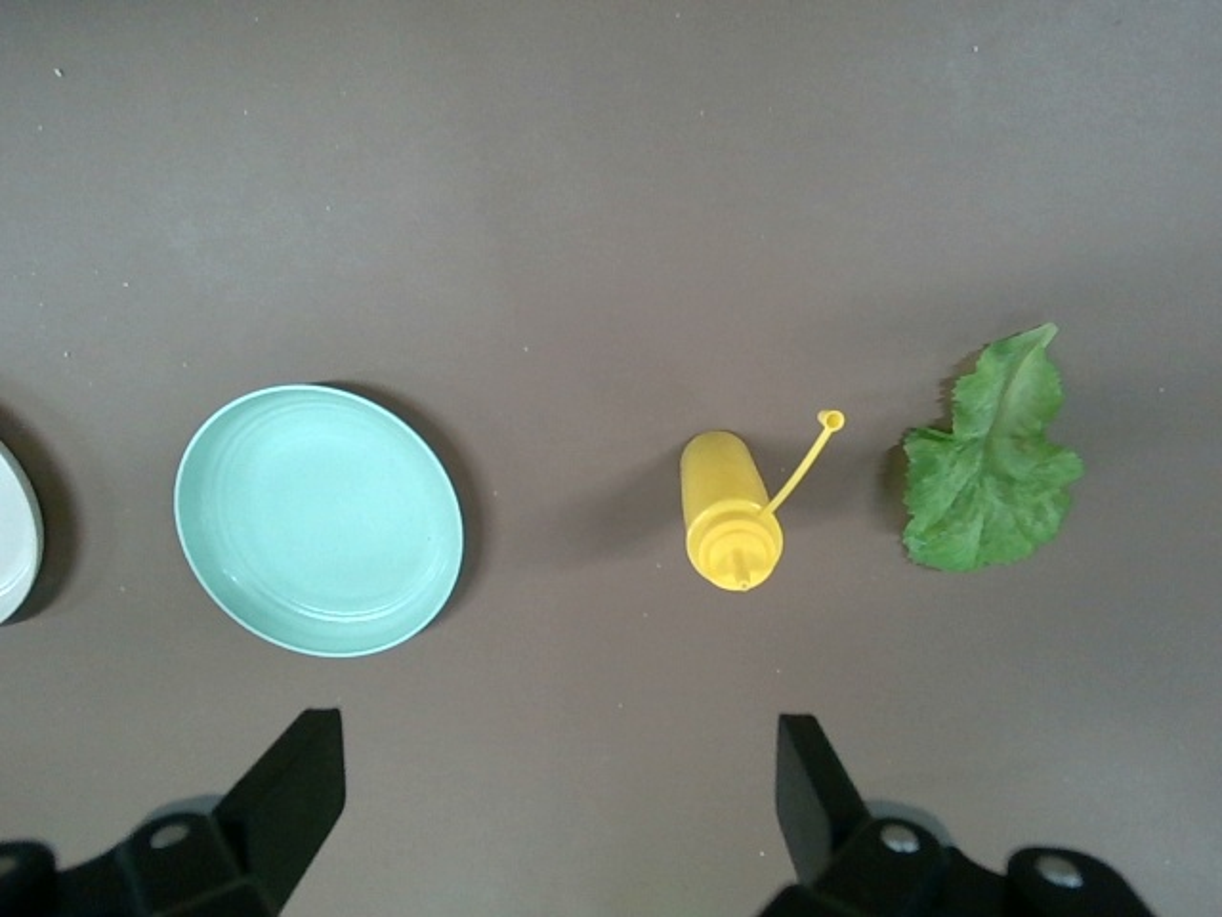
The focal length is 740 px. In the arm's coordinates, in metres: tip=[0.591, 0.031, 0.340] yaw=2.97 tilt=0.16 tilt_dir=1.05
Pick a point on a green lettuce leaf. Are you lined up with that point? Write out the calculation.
Green lettuce leaf: at (986, 497)
Spot straight below the gripper: (622, 416)
Gap right in the image ≈ 0.242 m
Gap up in the image ≈ -0.053 m
Image right, in the arm's axes = (cos(yaw), sin(yaw)) = (cos(2.97), sin(2.97)) = (-0.985, 0.171)
Image up, in the arm's axes = (-sin(yaw), cos(yaw)) = (-0.171, -0.985)
Move = gap right * image right + gap up * image up = 0.242 * (-0.985, 0.171) + (-0.053) * (-0.171, -0.985) = (-0.229, 0.094) m
Goal = tip + move = (0.591, 0.031) + (-0.229, 0.094) = (0.362, 0.125) m
Length of the move = sqrt((-0.229)^2 + 0.094^2) = 0.248 m
Lined up (within 0.02 m)? 0.248 >= 0.02, so no
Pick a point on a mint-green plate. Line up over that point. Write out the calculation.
Mint-green plate: at (316, 511)
Spot straight below the gripper: (622, 416)
Gap right in the image ≈ -0.216 m
Gap up in the image ≈ -0.067 m
Image right, in the arm's axes = (cos(yaw), sin(yaw)) = (cos(2.97), sin(2.97)) = (-0.985, 0.171)
Image up, in the arm's axes = (-sin(yaw), cos(yaw)) = (-0.171, -0.985)
Move = gap right * image right + gap up * image up = -0.216 * (-0.985, 0.171) + (-0.067) * (-0.171, -0.985) = (0.224, 0.029) m
Goal = tip + move = (0.591, 0.031) + (0.224, 0.029) = (0.815, 0.060) m
Length of the move = sqrt(0.224^2 + 0.029^2) = 0.226 m
Lined up already (within 0.02 m)? 0.226 >= 0.02, so no
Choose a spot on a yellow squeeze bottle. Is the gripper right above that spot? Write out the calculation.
Yellow squeeze bottle: at (736, 539)
Spot straight below the gripper: (622, 416)
Gap right in the image ≈ 0.060 m
Gap up in the image ≈ -0.029 m
Image right, in the arm's axes = (cos(yaw), sin(yaw)) = (cos(2.97), sin(2.97)) = (-0.985, 0.171)
Image up, in the arm's axes = (-sin(yaw), cos(yaw)) = (-0.171, -0.985)
Move = gap right * image right + gap up * image up = 0.060 * (-0.985, 0.171) + (-0.029) * (-0.171, -0.985) = (-0.054, 0.039) m
Goal = tip + move = (0.591, 0.031) + (-0.054, 0.039) = (0.537, 0.070) m
Length of the move = sqrt((-0.054)^2 + 0.039^2) = 0.067 m
Lined up (within 0.02 m)? 0.067 >= 0.02, so no
